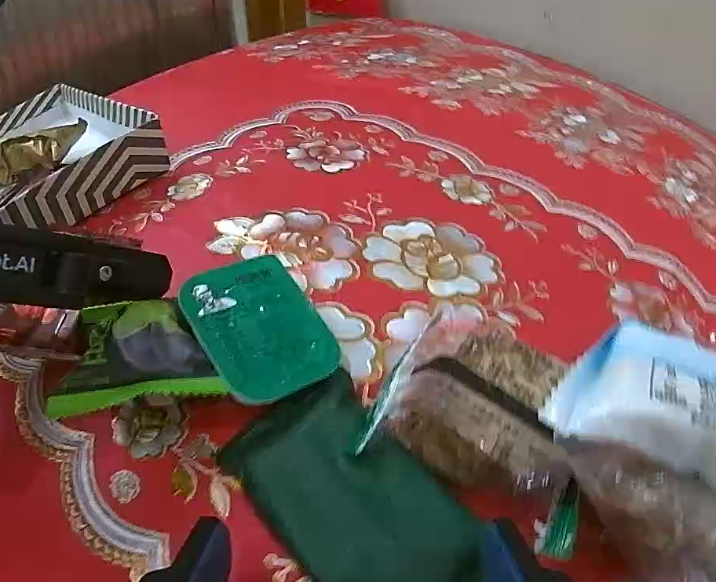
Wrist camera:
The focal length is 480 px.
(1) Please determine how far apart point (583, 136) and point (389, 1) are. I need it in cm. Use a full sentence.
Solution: A string stretched from point (583, 136) to point (389, 1) would measure 42.0 cm.
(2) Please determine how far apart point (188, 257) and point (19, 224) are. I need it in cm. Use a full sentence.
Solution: A string stretched from point (188, 257) to point (19, 224) would measure 10.5 cm.
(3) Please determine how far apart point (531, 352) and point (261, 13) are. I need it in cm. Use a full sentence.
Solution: A string stretched from point (531, 352) to point (261, 13) would measure 74.0 cm.
